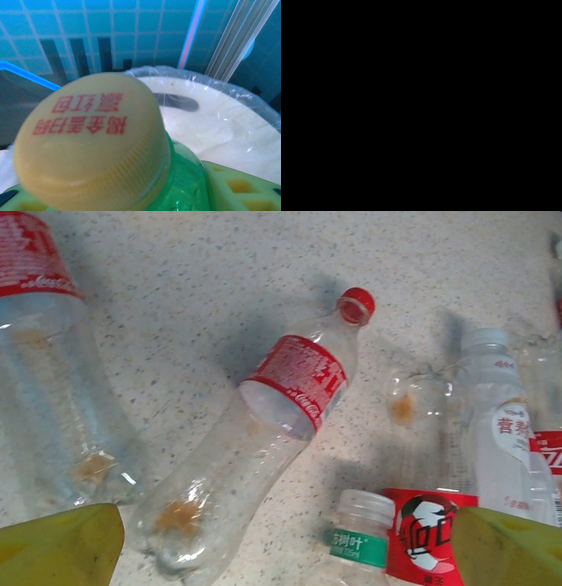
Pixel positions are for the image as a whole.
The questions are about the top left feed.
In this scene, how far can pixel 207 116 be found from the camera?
0.247m

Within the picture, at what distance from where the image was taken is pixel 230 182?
0.070 m

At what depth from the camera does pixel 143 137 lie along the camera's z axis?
52mm

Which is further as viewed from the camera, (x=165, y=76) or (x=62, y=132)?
(x=165, y=76)

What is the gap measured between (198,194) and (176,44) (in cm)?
28.6

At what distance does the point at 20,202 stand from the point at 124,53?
10.99 inches

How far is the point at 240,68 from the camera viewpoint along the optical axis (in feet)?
1.049

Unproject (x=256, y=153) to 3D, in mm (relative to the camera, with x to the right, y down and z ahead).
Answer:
(143, 60, 209)

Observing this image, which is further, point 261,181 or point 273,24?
point 273,24

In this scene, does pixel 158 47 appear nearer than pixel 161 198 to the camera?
No

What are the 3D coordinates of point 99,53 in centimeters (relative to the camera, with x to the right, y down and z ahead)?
(-6.9, -9.0, 29.6)

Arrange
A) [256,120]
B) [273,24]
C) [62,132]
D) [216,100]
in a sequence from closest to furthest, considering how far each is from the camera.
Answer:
[62,132] < [256,120] < [216,100] < [273,24]

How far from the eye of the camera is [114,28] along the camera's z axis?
0.268 m

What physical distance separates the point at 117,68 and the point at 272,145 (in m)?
0.263

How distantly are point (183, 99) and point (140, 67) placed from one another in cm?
13.0

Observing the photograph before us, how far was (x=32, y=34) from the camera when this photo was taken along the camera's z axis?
0.824 ft

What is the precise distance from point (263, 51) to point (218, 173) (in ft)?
0.899

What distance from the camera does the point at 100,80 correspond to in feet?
0.223

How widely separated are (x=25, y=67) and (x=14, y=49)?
36 millimetres

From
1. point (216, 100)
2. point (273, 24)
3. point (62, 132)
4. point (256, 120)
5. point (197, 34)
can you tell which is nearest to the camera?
point (62, 132)

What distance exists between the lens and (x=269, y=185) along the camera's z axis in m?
0.064

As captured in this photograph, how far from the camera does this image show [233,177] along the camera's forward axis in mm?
71

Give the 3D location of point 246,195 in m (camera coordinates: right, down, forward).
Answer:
(0.037, 0.031, 0.058)
